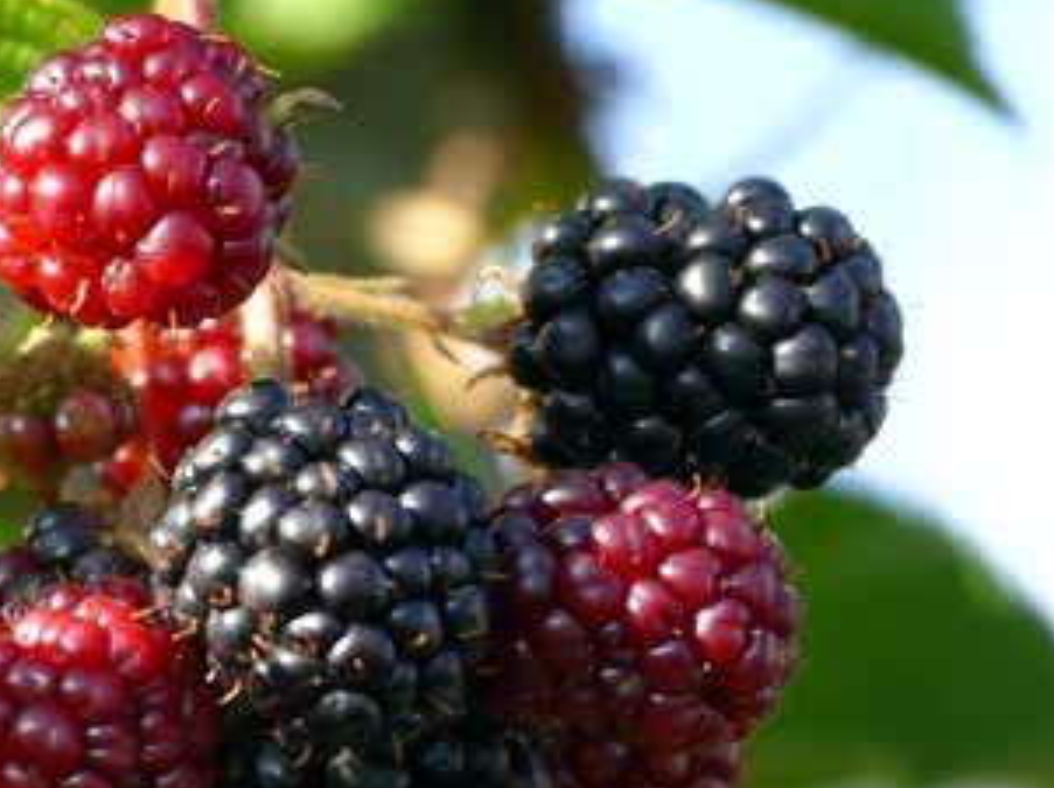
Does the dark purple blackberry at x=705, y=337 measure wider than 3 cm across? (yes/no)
No

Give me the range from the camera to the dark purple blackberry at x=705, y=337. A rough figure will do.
9 in

